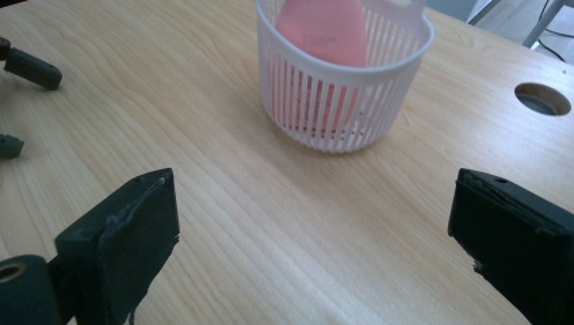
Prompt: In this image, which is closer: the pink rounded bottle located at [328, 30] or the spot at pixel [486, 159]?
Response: The pink rounded bottle located at [328, 30].

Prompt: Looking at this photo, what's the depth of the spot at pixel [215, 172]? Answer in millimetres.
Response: Approx. 232 mm.

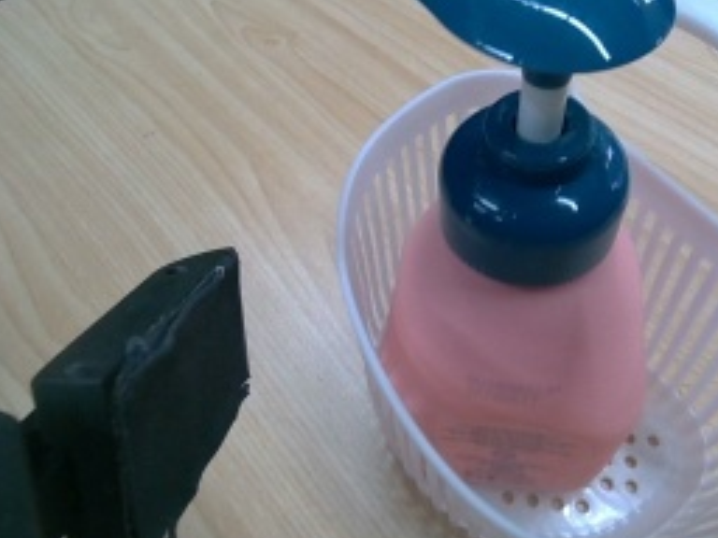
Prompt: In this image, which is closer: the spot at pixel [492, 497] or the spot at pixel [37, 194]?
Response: The spot at pixel [492, 497].

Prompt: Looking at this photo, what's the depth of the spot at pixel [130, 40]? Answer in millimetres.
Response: Approx. 375 mm.

